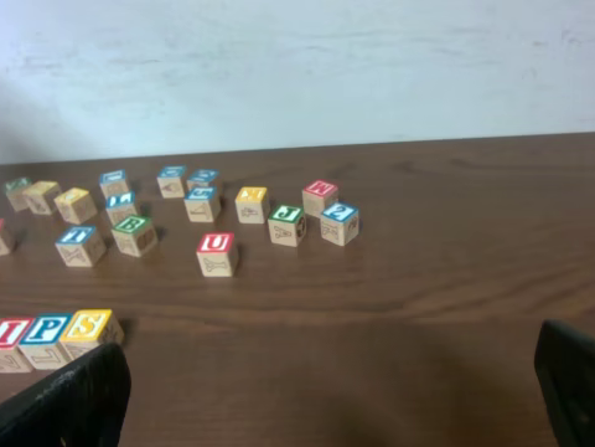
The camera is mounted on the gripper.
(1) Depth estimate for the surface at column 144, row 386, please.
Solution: About 30.2 cm.
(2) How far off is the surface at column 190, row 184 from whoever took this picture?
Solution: About 49.9 cm.
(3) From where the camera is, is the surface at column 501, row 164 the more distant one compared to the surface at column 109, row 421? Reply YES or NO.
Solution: YES.
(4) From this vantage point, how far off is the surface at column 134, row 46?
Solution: About 55.2 cm.
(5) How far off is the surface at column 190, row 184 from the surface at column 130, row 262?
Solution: About 12.2 cm.
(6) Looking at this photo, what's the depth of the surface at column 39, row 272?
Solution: About 42.7 cm.
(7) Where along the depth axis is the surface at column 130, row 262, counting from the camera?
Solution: About 42.6 cm.
